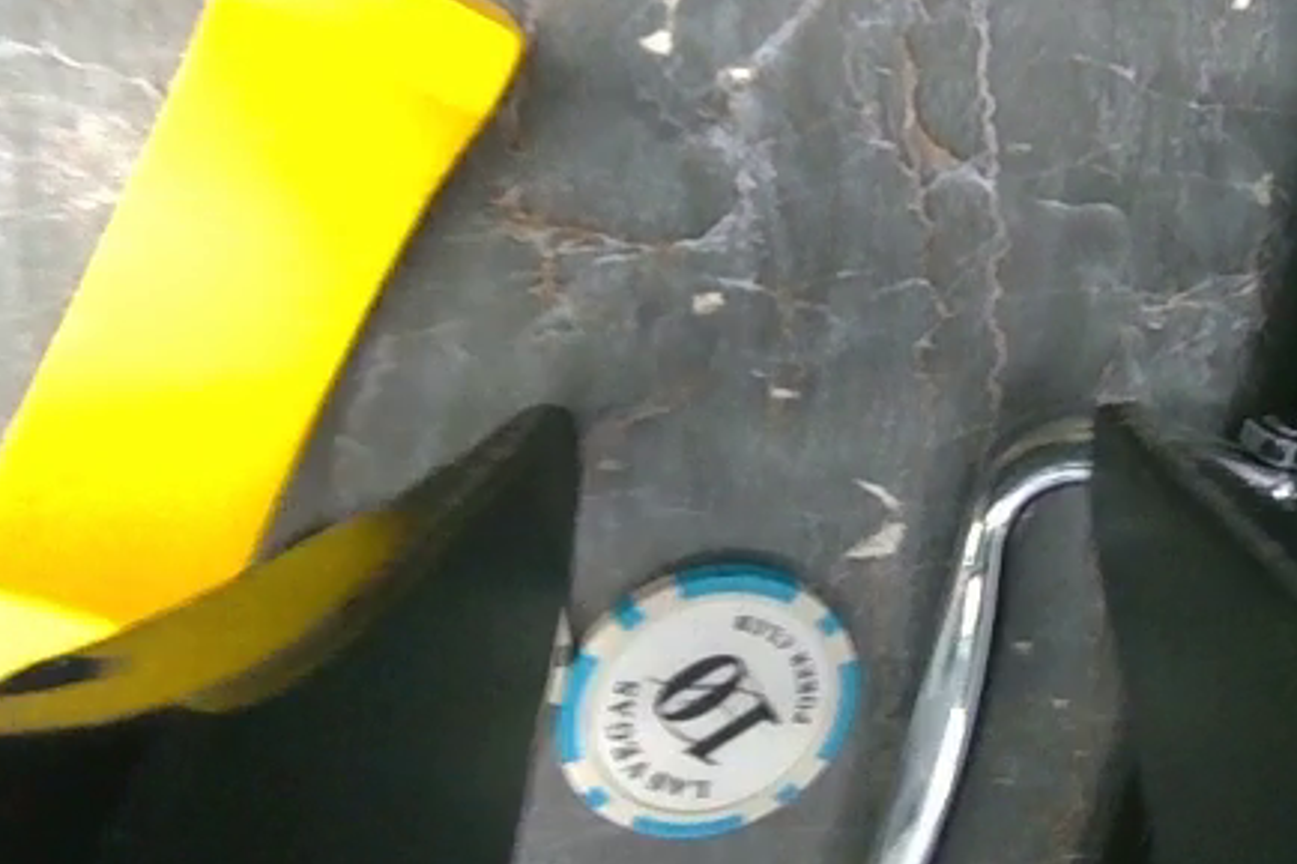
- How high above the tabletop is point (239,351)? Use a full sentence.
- Point (239,351) is 0.8 in above the tabletop.
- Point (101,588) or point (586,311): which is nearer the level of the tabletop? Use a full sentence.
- Of point (101,588) and point (586,311), point (586,311) is lower.
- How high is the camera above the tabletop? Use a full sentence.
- The camera is 5.7 in above the tabletop.
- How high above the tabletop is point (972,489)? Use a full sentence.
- Point (972,489) is 0.0 in above the tabletop.
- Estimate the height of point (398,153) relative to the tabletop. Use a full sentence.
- Measured up from the tabletop, point (398,153) is at 0.9 in.
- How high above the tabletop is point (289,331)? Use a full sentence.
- Point (289,331) is 0.8 in above the tabletop.
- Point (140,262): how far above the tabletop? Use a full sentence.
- Measured up from the tabletop, point (140,262) is at 0.8 in.
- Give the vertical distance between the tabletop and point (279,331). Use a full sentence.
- Measured up from the tabletop, point (279,331) is at 0.8 in.
